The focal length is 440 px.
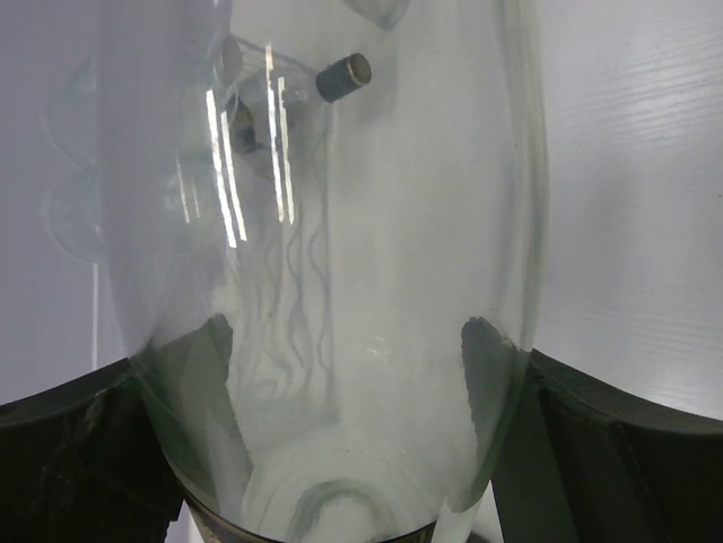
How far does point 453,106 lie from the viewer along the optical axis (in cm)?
35.9

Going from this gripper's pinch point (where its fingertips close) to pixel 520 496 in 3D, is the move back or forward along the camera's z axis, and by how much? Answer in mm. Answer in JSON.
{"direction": "back", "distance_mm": 48}

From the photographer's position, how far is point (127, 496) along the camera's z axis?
0.293ft

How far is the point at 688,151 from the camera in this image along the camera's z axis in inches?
9.76

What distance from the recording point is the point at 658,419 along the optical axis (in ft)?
0.225

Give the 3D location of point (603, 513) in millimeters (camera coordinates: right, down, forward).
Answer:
(37, 37, 68)

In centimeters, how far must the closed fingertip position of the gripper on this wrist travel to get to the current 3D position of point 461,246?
22.6

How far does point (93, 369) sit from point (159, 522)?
510 millimetres

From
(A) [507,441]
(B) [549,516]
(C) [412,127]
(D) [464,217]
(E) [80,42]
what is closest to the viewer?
(B) [549,516]

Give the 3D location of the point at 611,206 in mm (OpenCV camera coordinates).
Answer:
(154, -44, 274)

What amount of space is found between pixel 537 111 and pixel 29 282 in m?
0.531

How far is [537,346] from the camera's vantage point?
30.3 cm

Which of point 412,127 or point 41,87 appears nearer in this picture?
point 412,127

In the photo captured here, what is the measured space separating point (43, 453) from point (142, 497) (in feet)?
0.119

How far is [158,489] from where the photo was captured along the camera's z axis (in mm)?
103

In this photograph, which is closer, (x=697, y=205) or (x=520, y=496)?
(x=520, y=496)

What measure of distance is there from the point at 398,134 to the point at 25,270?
1.396 ft

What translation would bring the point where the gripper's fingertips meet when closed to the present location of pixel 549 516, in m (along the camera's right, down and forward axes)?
(0.042, 0.028, -0.064)

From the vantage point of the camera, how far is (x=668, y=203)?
0.254 metres

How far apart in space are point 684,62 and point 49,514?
13.21 inches

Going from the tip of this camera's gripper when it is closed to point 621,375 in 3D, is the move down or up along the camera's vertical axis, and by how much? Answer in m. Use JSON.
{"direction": "down", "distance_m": 0.041}

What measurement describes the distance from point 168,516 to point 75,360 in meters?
0.500

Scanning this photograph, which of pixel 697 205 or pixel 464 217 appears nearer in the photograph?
pixel 697 205

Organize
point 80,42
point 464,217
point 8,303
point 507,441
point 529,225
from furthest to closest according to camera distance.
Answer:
point 80,42 → point 8,303 → point 464,217 → point 529,225 → point 507,441

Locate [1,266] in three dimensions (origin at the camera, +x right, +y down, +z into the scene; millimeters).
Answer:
(-383, -11, 461)

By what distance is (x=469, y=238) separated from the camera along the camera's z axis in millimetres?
350

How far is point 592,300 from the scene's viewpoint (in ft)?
0.917
